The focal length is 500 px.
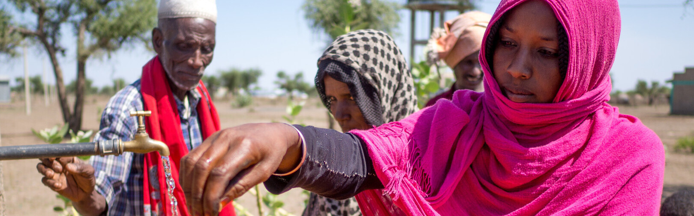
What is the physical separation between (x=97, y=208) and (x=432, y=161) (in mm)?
1411

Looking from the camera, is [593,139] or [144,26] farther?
[144,26]

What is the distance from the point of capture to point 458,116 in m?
1.29

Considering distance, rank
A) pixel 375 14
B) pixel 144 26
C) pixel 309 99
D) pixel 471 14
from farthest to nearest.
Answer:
pixel 309 99 → pixel 375 14 → pixel 144 26 → pixel 471 14

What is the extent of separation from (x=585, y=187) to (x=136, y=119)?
1.80 m

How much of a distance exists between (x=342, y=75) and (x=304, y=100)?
1.45 metres

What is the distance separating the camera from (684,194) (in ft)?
7.93

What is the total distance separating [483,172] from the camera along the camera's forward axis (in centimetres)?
130

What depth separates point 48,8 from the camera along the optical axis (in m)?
14.9

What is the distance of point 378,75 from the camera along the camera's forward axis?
1.86 m

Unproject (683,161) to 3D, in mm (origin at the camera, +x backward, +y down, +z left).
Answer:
(-10828, 1160, -7230)

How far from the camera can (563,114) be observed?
123 cm

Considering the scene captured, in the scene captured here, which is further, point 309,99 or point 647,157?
point 309,99

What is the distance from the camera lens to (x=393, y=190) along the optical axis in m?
1.18

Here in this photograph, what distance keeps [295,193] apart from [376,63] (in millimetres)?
5813

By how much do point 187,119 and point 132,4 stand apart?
14751 mm

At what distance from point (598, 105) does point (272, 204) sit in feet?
7.48

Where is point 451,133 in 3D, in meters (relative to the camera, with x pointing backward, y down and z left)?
(-1.26, 0.06, -0.26)

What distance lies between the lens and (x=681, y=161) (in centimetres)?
1090

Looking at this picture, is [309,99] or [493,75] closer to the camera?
[493,75]

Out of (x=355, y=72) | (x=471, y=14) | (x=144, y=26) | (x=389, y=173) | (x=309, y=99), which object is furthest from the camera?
(x=309, y=99)

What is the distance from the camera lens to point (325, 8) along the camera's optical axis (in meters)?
15.6

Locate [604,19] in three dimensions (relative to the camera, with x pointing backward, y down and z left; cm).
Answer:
(-126, -22, -65)
